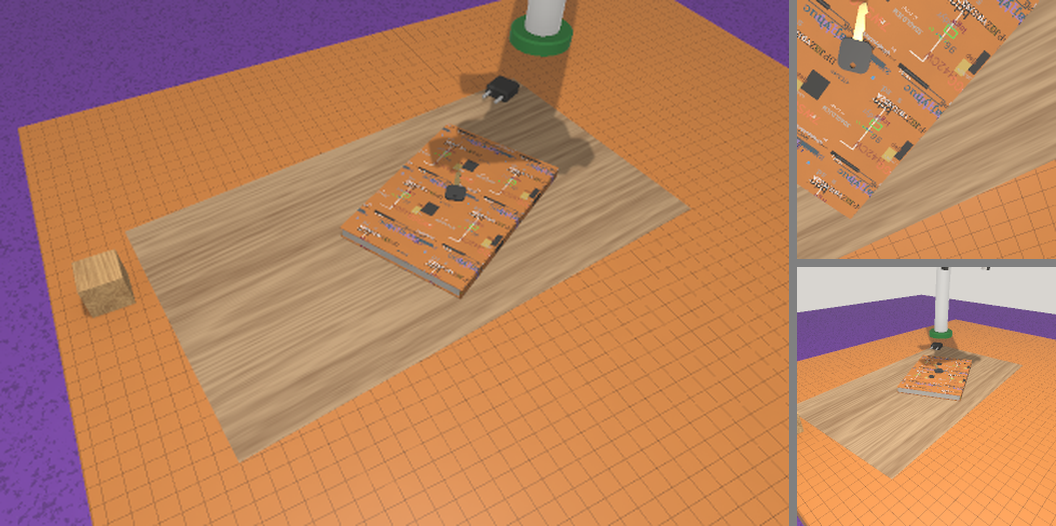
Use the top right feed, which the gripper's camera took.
(1) Tell me how far into the scene the book at (908, 30) sits, measured from the camera.
Solution: 327 millimeters
(2) Distance from camera: which is greater, the spot at (913, 218) or the spot at (952, 11)?
Solution: the spot at (913, 218)
(3) The key at (856, 47) — depth?
Solution: 327 millimeters
